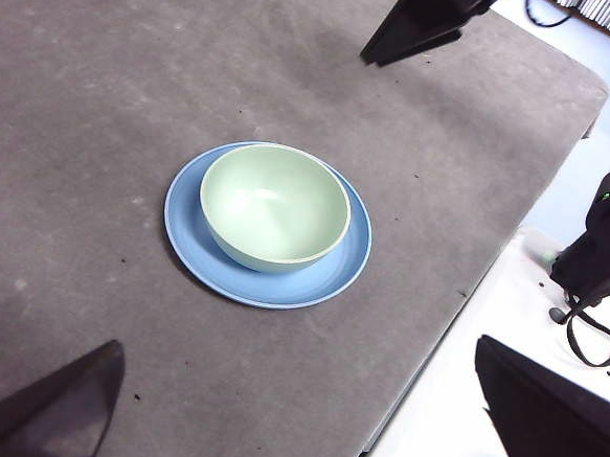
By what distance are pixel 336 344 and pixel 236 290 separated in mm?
100

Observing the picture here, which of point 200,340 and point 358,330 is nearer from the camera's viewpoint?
point 200,340

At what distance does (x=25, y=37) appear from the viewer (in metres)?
0.562

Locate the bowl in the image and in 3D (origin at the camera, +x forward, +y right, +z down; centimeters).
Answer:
(275, 204), at (49.2, -3.0, -2.5)

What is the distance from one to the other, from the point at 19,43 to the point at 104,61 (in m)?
0.095

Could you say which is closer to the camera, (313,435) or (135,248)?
(313,435)

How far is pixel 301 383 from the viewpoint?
0.387 metres

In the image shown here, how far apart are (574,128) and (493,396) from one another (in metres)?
0.733

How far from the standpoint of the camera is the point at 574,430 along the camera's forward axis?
8.2 cm

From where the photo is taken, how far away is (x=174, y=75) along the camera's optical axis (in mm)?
583

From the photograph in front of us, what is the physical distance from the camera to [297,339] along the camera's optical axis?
410mm

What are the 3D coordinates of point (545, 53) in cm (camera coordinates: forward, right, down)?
(84.3, 42.0, -30.5)

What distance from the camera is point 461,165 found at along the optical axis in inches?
23.83

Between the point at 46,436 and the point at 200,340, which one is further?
the point at 200,340

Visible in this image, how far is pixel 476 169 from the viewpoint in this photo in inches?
23.90

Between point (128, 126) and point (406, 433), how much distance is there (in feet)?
1.346

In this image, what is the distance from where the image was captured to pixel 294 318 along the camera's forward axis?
1.383 ft

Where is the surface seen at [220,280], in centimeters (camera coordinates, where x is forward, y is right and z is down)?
(41.7, -7.5, 4.6)
